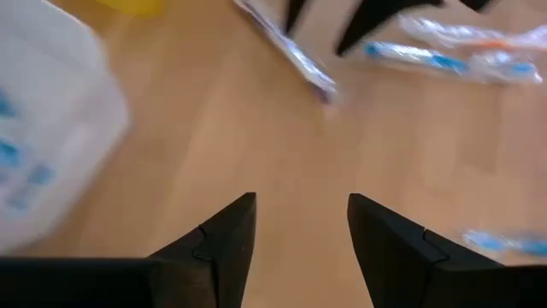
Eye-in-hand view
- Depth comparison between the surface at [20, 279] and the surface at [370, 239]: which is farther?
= surface at [370, 239]
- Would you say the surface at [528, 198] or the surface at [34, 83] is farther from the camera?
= surface at [528, 198]
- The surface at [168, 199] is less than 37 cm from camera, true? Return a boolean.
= True
